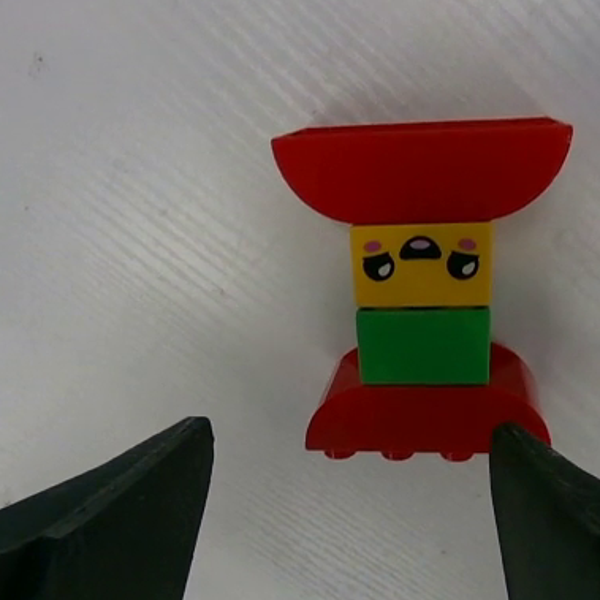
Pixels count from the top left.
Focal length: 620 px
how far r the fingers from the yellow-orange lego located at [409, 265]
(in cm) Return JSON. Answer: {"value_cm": 4}
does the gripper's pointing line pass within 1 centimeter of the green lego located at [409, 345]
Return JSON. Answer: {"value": false}
